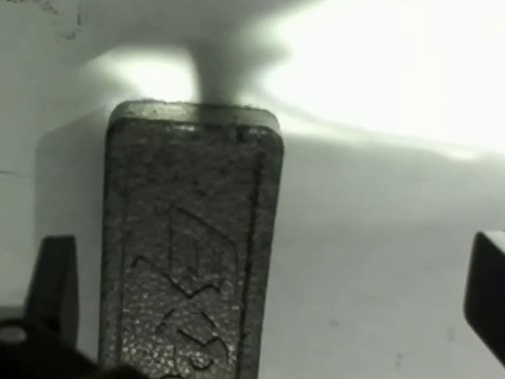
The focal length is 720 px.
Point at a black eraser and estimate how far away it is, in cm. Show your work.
Location: (187, 225)
Edge pixels: (102, 251), (268, 270)
Size in pixels = √((268 − 102)² + (270 − 251)²) = 167 px
True size ≈ 4.9 cm
Depth = focal length × true size ÷ size in pixels = 720 × 4.9 ÷ 167 = 21.1 cm
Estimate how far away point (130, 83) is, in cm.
22.3
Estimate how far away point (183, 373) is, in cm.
22.2
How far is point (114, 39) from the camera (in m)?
0.220
